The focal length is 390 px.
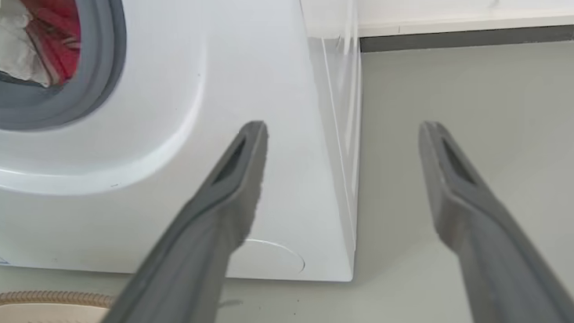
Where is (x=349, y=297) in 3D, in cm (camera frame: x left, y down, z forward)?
(-8.7, 18.6, 55.1)

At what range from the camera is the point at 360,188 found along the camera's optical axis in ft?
2.189

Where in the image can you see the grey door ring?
(109,27)

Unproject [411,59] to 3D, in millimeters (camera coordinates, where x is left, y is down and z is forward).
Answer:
(-296, -242, 873)

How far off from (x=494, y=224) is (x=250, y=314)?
0.540 m

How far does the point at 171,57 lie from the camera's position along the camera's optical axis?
31.3cm

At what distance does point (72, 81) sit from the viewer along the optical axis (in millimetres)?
350

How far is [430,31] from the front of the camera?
0.843 metres

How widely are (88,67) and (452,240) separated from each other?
33.2 cm

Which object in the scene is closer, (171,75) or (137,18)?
(137,18)

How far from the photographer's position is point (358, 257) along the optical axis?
58.5cm

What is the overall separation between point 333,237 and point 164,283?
1.304ft

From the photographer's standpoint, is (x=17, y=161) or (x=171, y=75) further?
(x=17, y=161)

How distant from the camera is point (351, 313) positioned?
538mm

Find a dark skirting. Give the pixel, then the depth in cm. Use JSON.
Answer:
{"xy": [511, 33], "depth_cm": 80.0}

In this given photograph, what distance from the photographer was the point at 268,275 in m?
0.554

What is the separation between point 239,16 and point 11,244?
21.53 inches

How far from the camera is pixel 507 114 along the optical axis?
694 mm

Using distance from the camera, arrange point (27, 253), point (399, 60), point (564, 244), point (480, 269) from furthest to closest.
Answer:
point (399, 60), point (27, 253), point (564, 244), point (480, 269)
